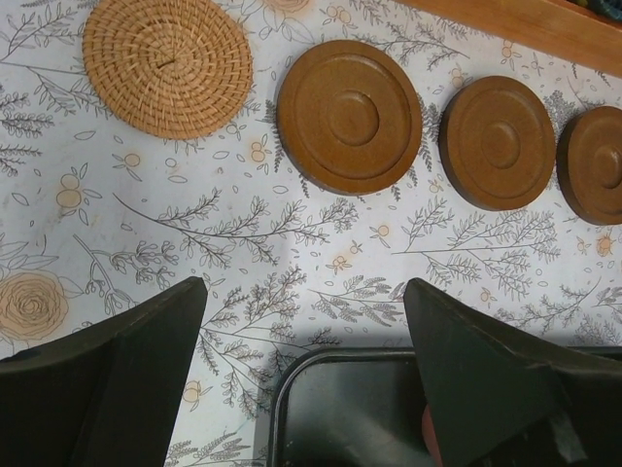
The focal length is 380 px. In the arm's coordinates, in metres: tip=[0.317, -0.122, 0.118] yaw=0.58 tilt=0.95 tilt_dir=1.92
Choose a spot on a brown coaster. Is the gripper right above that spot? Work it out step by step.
Brown coaster: pixel (348, 111)
Where the gripper would land: (255, 272)
Error right in the image ≈ 0.064 m
Error up in the image ≈ 0.114 m
Image right, in the arm's axes = (cos(yaw), sin(yaw)) = (cos(0.58), sin(0.58)) = (0.836, 0.548)
Image up, in the arm's axes = (-sin(yaw), cos(yaw)) = (-0.548, 0.836)
Move = error right · image right + error up · image up = 0.064 · (0.836, 0.548) + 0.114 · (-0.548, 0.836) = (-0.009, 0.130) m
Target = tip + move = (0.317, -0.122) + (-0.009, 0.130) = (0.308, 0.008) m
Length of the move = √((-0.009)² + 0.130²) = 0.130 m
Lined up (within 0.02 m)? 0.130 ≥ 0.02, so no
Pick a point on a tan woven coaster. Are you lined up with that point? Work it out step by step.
Tan woven coaster: pixel (169, 62)
Where the gripper would land: (255, 272)
Error right in the image ≈ -0.057 m
Error up in the image ≈ 0.130 m
Image right, in the arm's axes = (cos(yaw), sin(yaw)) = (cos(0.58), sin(0.58)) = (0.836, 0.548)
Image up, in the arm's axes = (-sin(yaw), cos(yaw)) = (-0.548, 0.836)
Move = error right · image right + error up · image up = -0.057 · (0.836, 0.548) + 0.130 · (-0.548, 0.836) = (-0.119, 0.077) m
Target = tip + move = (0.317, -0.122) + (-0.119, 0.077) = (0.198, -0.045) m
Length of the move = √((-0.119)² + 0.077²) = 0.142 m
Lined up (within 0.02 m)? 0.142 ≥ 0.02, so no
